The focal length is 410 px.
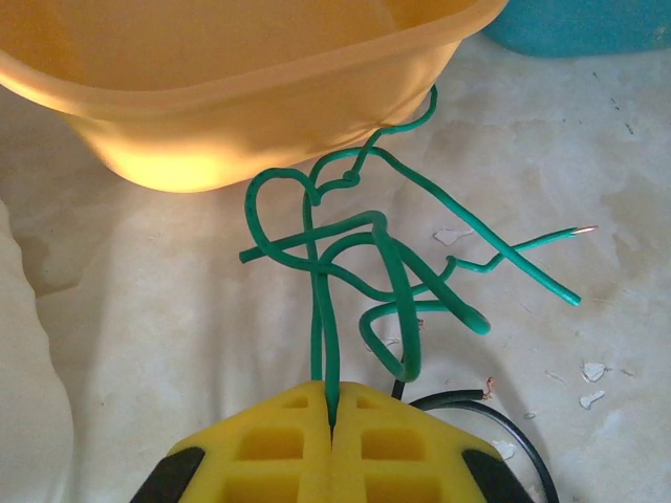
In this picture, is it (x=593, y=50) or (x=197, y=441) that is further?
(x=593, y=50)

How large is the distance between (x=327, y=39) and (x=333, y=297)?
0.384 feet

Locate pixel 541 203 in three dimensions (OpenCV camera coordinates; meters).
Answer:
(0.090, -0.022, 0.173)

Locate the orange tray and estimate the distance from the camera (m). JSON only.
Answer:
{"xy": [241, 94], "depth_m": 0.099}

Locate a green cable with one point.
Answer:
(388, 272)

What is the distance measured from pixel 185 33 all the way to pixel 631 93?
0.21m

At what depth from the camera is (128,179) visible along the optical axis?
0.473 feet

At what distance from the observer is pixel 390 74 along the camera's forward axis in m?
0.13

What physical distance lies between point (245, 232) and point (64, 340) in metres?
0.07

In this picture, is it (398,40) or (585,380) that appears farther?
(585,380)

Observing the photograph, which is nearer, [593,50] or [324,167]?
[324,167]

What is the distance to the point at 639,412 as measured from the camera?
5.81 inches

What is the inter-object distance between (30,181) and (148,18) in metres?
0.09

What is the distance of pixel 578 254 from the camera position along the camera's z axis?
6.57 inches

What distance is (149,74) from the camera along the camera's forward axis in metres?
0.17

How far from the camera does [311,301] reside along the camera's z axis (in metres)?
0.15

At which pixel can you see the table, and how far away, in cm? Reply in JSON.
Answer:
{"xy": [545, 157], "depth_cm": 18.2}

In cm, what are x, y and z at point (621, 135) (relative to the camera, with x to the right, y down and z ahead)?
(13.8, -5.6, 19.2)

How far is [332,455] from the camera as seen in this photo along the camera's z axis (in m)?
0.06

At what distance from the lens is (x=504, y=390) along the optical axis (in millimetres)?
144
